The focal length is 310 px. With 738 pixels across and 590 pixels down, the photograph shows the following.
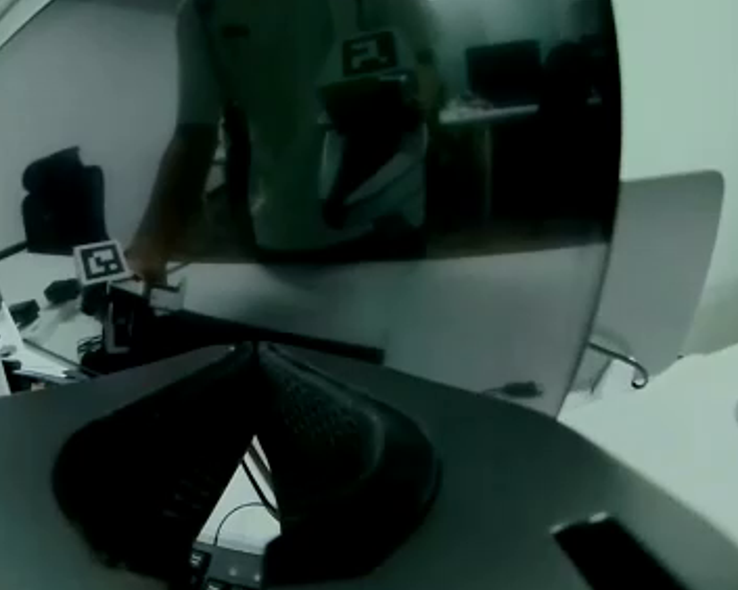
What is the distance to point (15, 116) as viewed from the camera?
12.4 centimetres

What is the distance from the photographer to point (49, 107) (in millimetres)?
124

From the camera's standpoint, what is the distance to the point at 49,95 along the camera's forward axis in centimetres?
11.8

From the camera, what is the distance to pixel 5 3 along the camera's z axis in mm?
252

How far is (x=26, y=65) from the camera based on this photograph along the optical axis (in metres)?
0.098

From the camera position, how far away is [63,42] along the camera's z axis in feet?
0.310

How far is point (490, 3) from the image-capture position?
0.099 metres

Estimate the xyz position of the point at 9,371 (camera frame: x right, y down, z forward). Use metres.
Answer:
(-0.307, 0.103, 0.178)

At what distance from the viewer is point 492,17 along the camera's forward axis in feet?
0.337

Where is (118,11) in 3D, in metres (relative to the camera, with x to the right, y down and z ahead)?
(-0.135, -0.158, 0.092)

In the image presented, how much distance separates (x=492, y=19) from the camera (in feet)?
0.339
